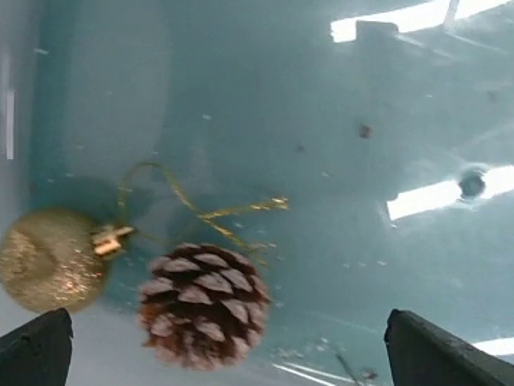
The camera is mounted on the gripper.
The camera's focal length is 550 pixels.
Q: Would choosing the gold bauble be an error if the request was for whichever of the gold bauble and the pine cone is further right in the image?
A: Yes
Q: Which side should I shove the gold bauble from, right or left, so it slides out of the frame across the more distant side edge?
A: Left
